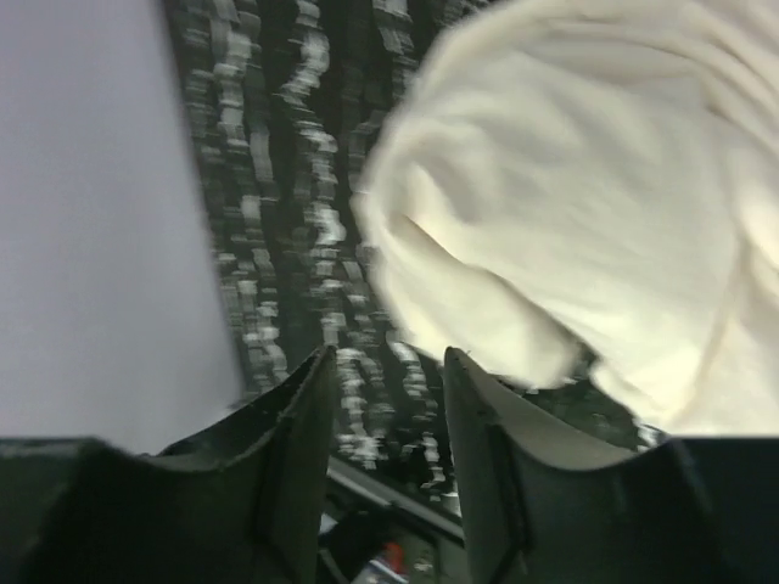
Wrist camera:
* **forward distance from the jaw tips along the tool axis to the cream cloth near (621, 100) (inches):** 7.3
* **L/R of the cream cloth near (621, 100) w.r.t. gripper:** right
